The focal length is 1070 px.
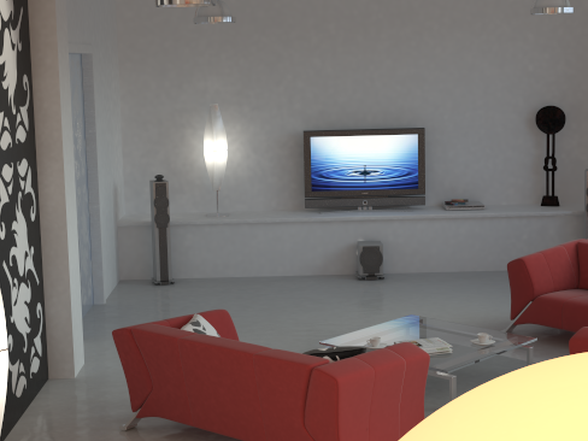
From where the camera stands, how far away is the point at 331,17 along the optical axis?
1198 centimetres

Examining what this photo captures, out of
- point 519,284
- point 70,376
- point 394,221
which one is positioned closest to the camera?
point 70,376

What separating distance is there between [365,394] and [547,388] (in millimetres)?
3804

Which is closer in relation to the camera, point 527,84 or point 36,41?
point 36,41

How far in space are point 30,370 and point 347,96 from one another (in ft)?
18.9

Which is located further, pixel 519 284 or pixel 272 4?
pixel 272 4

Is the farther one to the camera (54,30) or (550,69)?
(550,69)

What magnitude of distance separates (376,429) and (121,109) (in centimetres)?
699

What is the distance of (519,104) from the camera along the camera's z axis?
12155 millimetres

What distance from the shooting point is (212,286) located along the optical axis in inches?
447

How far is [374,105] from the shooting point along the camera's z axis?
478 inches

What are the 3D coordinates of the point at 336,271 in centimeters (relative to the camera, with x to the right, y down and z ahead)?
(47, 56, 1180)

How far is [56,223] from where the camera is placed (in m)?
7.94

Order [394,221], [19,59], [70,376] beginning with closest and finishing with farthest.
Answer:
[19,59] < [70,376] < [394,221]

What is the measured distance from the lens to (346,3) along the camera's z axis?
12.0 metres

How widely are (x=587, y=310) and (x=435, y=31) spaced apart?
15.2ft

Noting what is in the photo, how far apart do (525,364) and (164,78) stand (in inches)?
225

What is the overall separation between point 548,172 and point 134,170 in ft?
15.4

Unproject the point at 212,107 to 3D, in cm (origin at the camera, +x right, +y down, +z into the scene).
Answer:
(-90, -124, 1177)

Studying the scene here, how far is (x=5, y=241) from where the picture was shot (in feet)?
22.8

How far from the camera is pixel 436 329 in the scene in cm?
818

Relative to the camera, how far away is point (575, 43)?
12060 millimetres

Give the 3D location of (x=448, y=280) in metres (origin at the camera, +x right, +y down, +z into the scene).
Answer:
(1.64, 0.63, 11.39)
